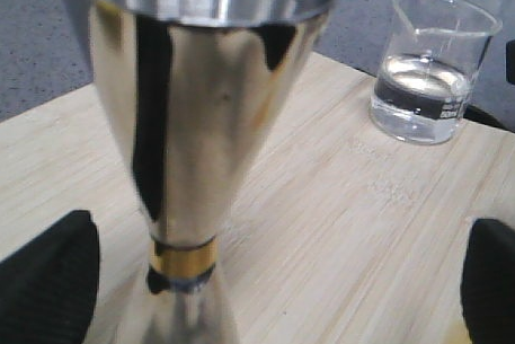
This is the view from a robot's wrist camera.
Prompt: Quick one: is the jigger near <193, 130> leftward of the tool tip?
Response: yes

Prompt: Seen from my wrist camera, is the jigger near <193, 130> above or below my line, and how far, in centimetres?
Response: 3.7 cm up

